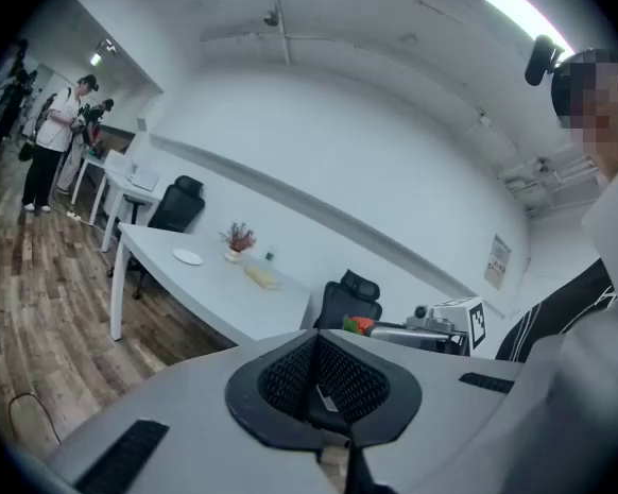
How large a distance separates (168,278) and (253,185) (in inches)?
50.04

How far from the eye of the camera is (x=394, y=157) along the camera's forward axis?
127.6 cm

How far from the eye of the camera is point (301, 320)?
0.714m

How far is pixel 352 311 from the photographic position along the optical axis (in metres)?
1.130

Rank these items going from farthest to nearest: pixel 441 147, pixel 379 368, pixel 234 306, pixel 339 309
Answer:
pixel 441 147
pixel 339 309
pixel 234 306
pixel 379 368

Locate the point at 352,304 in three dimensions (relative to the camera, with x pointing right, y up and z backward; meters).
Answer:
(0.325, -0.435, -1.148)

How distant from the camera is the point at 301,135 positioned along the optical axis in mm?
1346

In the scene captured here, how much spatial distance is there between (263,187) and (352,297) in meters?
1.284

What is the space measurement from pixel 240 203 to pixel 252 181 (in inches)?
9.96

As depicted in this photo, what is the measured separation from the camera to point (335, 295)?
113.3cm

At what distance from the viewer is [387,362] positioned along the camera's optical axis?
0.063 meters

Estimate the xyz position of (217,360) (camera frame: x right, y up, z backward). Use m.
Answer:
(-0.046, -0.056, -0.063)

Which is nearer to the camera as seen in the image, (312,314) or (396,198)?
(396,198)

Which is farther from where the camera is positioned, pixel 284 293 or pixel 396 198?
pixel 396 198

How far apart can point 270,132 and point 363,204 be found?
1140 mm

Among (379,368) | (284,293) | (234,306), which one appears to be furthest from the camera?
(284,293)

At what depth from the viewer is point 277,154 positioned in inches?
53.23

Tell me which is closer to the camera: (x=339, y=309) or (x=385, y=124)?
(x=339, y=309)

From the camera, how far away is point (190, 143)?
1441 millimetres

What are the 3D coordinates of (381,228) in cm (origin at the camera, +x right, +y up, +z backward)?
(60.2, 15.3, -125.8)

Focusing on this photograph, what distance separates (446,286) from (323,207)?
58.51 inches

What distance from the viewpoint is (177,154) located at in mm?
1611

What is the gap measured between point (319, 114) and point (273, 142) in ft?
1.798
